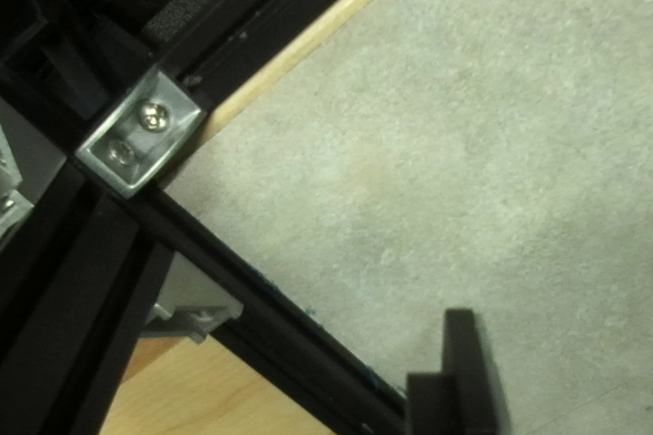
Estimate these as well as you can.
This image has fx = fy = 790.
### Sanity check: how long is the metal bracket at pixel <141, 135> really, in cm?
3.4 cm, roughly.

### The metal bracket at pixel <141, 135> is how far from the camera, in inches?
About 9.1 in.

